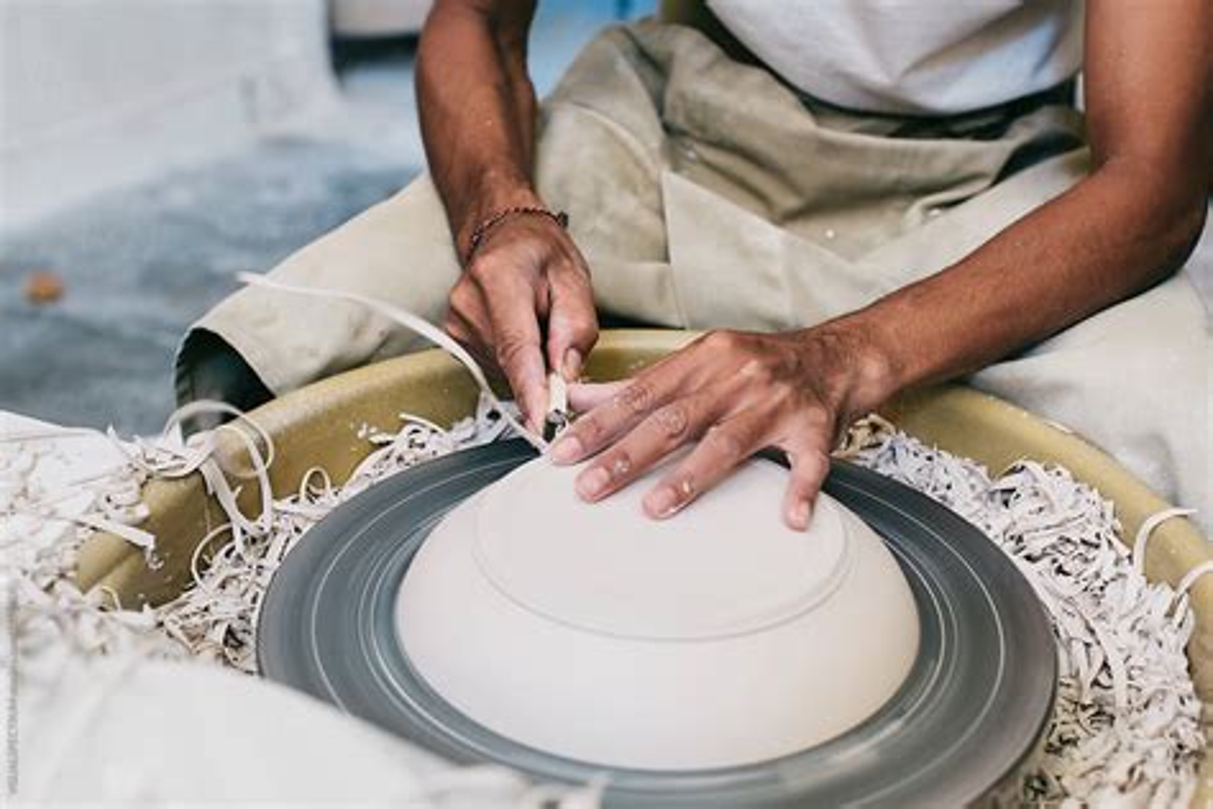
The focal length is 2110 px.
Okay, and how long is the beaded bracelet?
around 0.06 m
